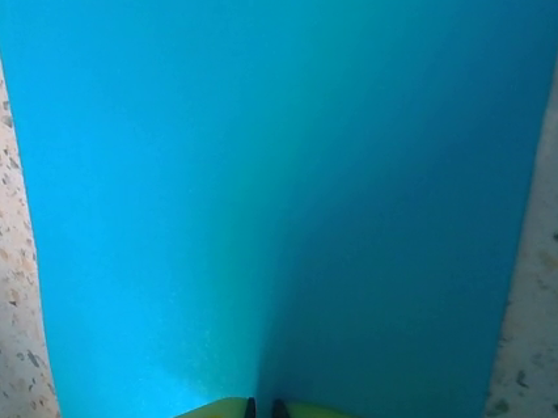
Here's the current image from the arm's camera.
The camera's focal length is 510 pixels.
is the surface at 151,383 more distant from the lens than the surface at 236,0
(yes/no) yes
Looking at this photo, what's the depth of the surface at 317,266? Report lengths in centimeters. 7.7 cm
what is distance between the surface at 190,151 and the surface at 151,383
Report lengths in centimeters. 5.4 cm
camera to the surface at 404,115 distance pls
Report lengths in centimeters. 6.4 cm
